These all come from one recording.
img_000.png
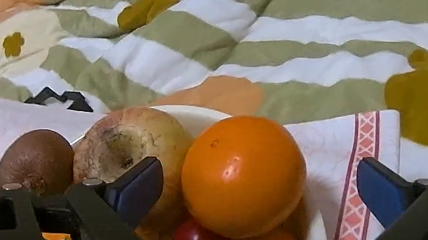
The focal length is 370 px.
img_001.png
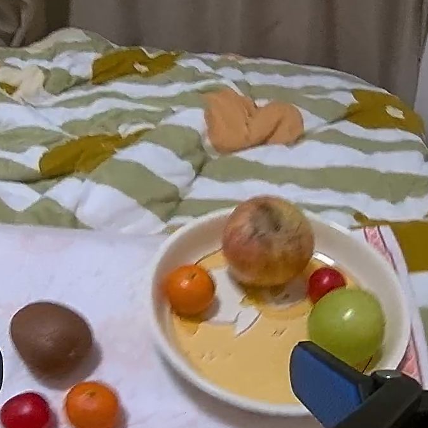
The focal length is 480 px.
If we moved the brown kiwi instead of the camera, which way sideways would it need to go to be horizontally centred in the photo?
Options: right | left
right
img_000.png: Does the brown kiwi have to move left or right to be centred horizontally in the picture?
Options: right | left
right
